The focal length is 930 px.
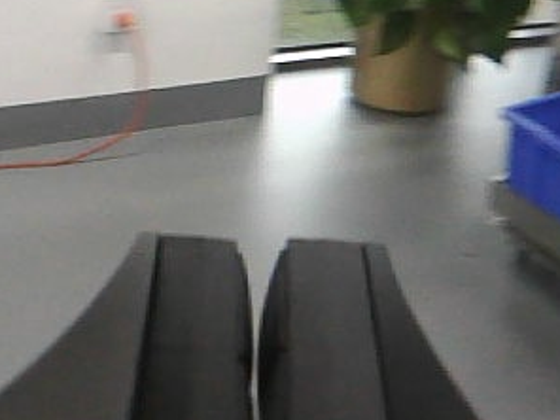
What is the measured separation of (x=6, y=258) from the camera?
173.4 cm

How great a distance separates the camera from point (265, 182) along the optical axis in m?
2.090

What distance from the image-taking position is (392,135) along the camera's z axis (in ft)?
7.791

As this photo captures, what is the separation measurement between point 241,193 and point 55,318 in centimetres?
57.2

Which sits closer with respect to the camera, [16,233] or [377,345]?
[377,345]

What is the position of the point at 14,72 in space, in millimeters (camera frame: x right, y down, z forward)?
(-677, -347, 2350)

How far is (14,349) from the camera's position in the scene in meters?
1.517

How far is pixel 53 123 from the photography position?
2.254 metres

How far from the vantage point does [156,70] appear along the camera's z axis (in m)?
2.527

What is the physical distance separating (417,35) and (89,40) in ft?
2.858

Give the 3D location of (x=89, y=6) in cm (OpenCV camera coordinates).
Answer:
(-49.1, -52.5, 237.8)

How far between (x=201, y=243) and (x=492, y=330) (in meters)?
1.631

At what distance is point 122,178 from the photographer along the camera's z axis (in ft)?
6.718

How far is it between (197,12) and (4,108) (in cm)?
57.9

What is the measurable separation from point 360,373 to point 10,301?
1.607m

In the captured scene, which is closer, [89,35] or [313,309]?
[313,309]

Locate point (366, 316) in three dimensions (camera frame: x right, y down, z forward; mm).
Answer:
(9, 11, 102)

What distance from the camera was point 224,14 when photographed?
254.1cm

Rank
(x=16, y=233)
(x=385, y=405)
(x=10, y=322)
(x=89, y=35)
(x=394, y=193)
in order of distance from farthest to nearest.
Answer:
(x=89, y=35)
(x=394, y=193)
(x=16, y=233)
(x=10, y=322)
(x=385, y=405)

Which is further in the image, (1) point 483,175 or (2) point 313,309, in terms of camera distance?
(1) point 483,175

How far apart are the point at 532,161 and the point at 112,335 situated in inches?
72.09

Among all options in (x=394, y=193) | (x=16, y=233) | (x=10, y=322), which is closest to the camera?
(x=10, y=322)

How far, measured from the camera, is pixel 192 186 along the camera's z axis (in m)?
2.041
